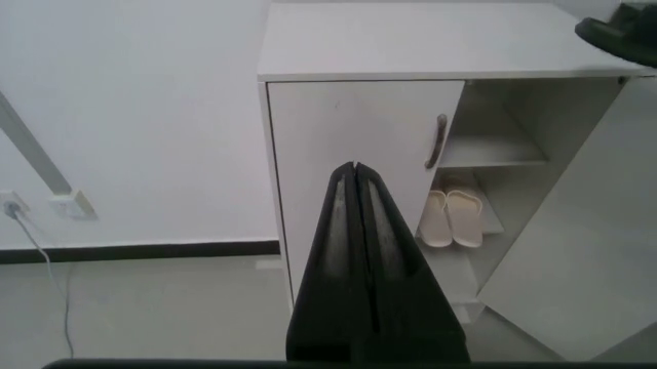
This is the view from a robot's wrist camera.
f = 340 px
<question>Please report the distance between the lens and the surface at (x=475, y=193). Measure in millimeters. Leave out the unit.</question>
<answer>767</answer>
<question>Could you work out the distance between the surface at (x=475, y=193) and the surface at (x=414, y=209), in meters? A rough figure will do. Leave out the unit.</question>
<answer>0.29</answer>
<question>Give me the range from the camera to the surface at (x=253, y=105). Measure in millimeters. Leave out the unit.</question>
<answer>690</answer>
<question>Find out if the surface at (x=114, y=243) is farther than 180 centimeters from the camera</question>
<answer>no</answer>
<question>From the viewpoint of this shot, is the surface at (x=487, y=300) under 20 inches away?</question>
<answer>no</answer>
